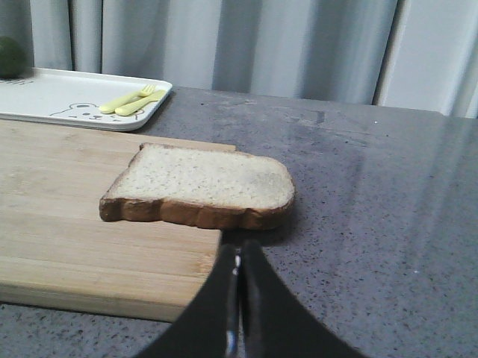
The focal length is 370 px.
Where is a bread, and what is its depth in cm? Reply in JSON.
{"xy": [202, 185], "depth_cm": 28.2}
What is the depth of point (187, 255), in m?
0.23
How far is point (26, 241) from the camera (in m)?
0.23
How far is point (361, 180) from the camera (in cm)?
39.6
